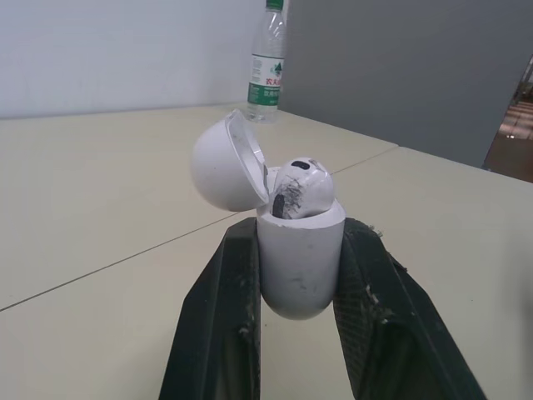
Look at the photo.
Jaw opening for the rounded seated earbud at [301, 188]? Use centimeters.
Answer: About 1.3 centimeters.
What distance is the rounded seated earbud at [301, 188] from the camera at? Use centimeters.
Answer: About 6.9 centimeters.
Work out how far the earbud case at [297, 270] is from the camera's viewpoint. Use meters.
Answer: About 0.072 meters.
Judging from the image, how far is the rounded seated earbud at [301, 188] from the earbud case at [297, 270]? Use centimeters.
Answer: About 1.8 centimeters.
